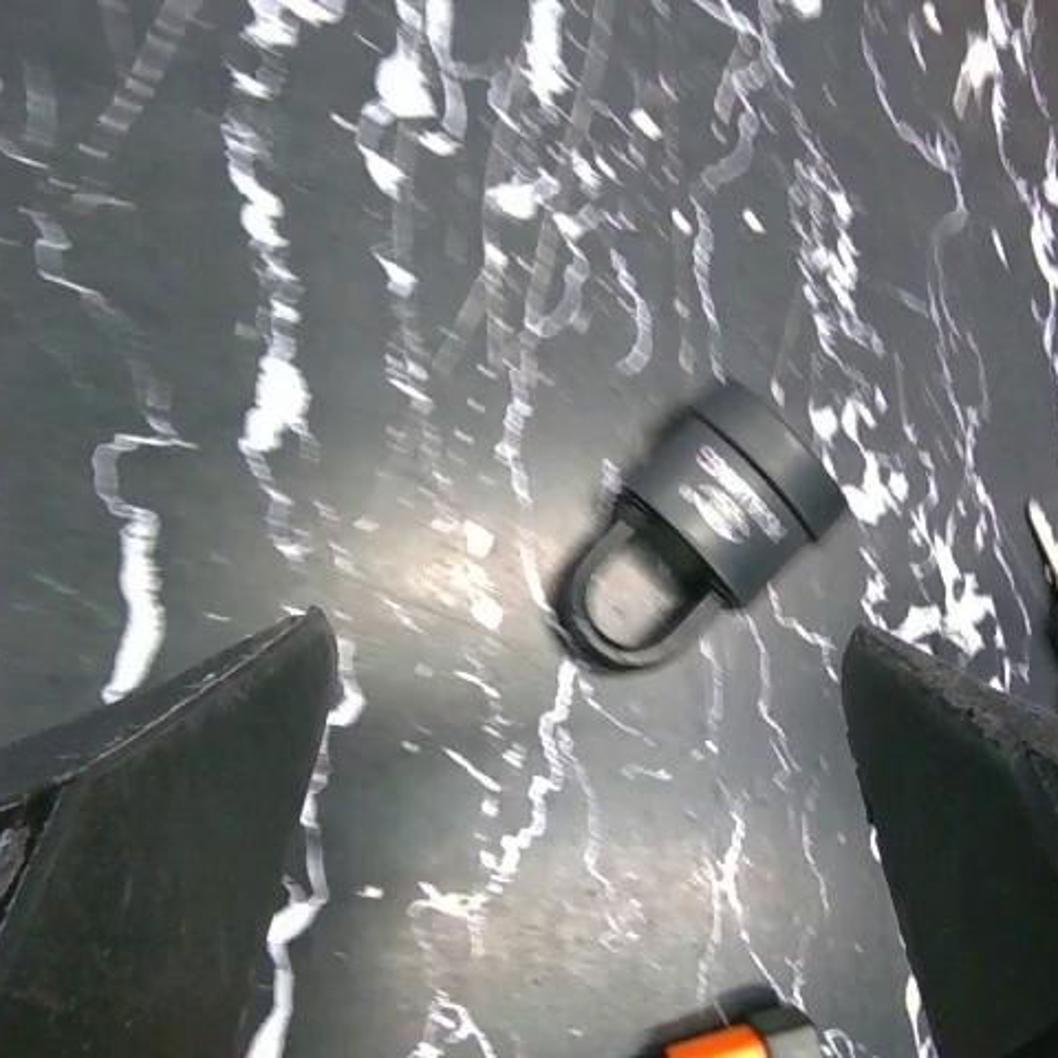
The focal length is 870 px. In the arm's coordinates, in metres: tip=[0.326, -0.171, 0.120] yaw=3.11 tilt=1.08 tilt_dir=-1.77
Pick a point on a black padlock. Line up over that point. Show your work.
Black padlock: pixel (732, 494)
Where the gripper would land: (479, 663)
Offset right in the image ≈ 0.067 m
Offset up in the image ≈ 0.048 m
Image right, in the arm's axes = (cos(yaw), sin(yaw)) = (cos(3.11), sin(3.11)) = (-1.000, 0.032)
Image up, in the arm's axes = (-sin(yaw), cos(yaw)) = (-0.032, -1.000)
Move = offset right × image right + offset up × image up = 0.067 × (-1.000, 0.032) + 0.048 × (-0.032, -1.000) = (-0.069, -0.046) m
Target = tip + move = (0.326, -0.171) + (-0.069, -0.046) = (0.257, -0.217) m
Distance to move = √((-0.069)² + (-0.046)²) = 0.083 m
Lined up before the move (within 0.02 m)? 0.083 ≥ 0.02, so no
